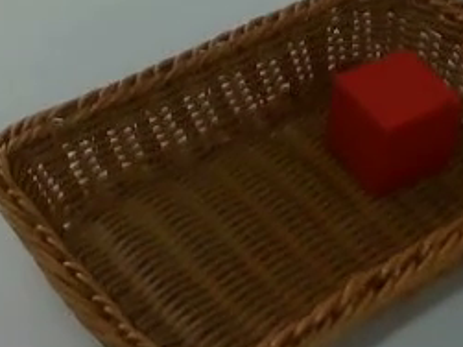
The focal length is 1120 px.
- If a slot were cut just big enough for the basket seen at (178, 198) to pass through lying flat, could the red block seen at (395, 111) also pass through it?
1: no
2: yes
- 2: yes
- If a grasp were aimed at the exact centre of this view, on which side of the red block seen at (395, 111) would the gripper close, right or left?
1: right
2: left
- 2: left
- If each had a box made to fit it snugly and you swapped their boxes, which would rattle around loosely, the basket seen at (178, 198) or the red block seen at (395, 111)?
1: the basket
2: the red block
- 2: the red block
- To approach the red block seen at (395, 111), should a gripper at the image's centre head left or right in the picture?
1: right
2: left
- 1: right
